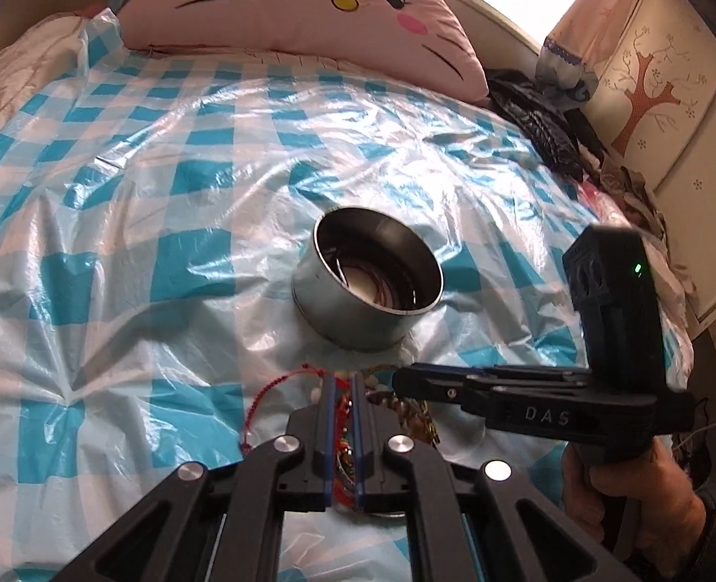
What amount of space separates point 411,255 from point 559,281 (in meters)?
0.220

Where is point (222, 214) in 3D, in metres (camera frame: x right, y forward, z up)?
(-0.101, 0.212, 0.059)

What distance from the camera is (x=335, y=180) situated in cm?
30.6

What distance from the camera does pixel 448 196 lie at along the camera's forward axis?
34.6cm

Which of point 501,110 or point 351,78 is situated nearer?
point 351,78

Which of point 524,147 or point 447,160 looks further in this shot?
point 524,147

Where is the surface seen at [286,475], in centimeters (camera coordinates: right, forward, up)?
(-1.8, 6.7, -4.7)

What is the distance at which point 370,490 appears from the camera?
64mm

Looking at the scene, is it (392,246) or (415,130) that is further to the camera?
(415,130)

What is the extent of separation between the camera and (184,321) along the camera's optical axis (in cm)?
16.3

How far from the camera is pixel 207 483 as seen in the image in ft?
0.193

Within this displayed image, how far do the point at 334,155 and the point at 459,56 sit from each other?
28.22 inches

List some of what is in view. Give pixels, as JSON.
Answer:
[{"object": "cabinet", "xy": [667, 99]}, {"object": "round metal tin", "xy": [368, 295]}, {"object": "pink cat-face pillow", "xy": [302, 13]}]

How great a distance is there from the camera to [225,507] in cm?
5.9

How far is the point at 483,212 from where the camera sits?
33.4 cm

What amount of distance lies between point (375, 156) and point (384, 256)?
19.5cm

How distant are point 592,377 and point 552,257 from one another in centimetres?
27.7

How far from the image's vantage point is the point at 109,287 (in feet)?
0.517
